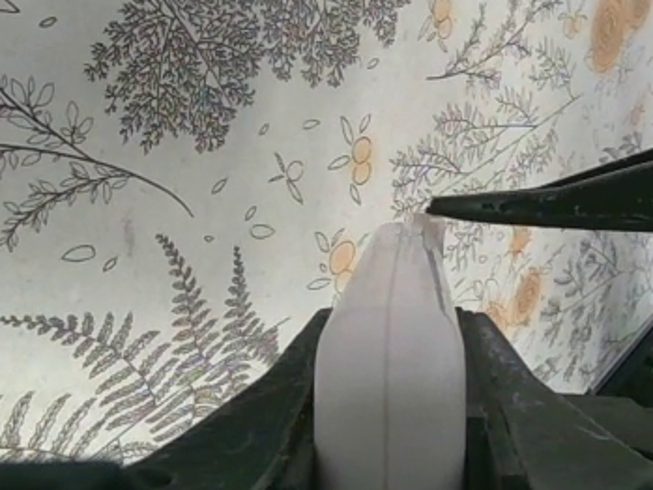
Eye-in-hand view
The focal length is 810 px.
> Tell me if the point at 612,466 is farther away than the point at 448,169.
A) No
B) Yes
A
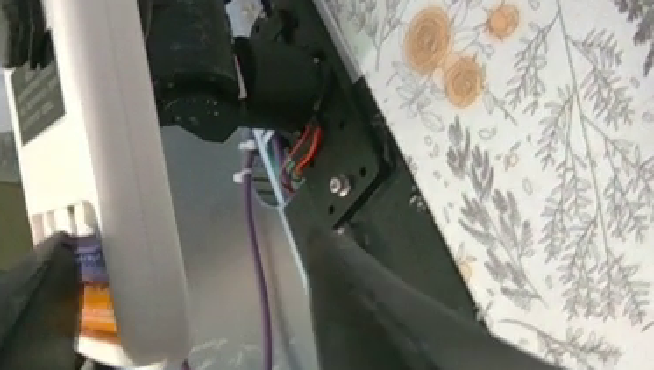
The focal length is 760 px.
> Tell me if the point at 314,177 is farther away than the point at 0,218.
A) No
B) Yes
A
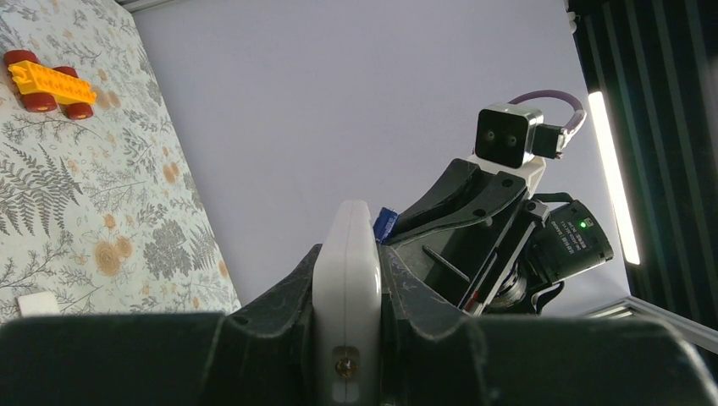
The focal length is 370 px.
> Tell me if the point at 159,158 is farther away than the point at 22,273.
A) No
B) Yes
B
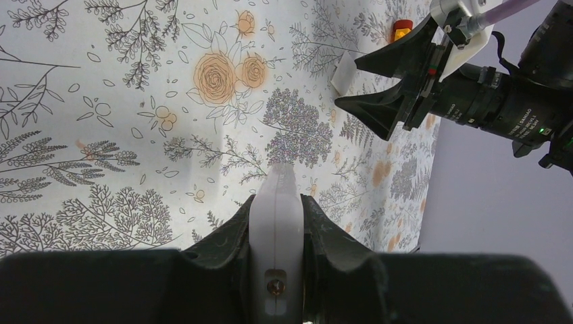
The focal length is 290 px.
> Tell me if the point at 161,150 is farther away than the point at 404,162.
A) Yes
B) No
B
